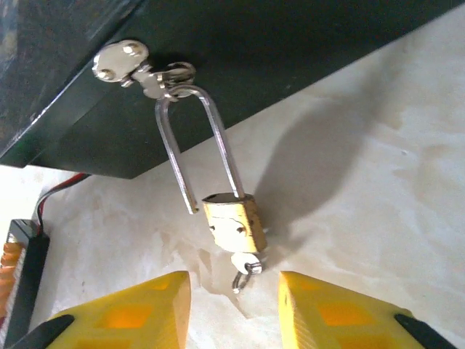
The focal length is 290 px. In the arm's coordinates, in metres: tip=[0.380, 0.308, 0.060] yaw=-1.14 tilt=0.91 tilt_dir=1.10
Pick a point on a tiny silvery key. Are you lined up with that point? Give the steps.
Tiny silvery key: pixel (245, 270)
Where the gripper would land if it went straight down: (298, 272)
Error right in the image ≈ -0.029 m
Error up in the image ≈ -0.001 m
Image right, in the arm's axes = (cos(yaw), sin(yaw)) = (cos(-1.14), sin(-1.14)) = (0.418, -0.909)
Image up, in the arm's axes = (-sin(yaw), cos(yaw)) = (0.909, 0.418)
Move = error right × image right + error up × image up = -0.029 × (0.418, -0.909) + (-0.001) × (0.909, 0.418) = (-0.013, 0.026) m
New position = tip + move = (0.380, 0.308) + (-0.013, 0.026) = (0.367, 0.334) m
Distance to move = √((-0.013)² + 0.026²) = 0.029 m
Lined up (within 0.02 m)? 0.029 ≥ 0.02, so no
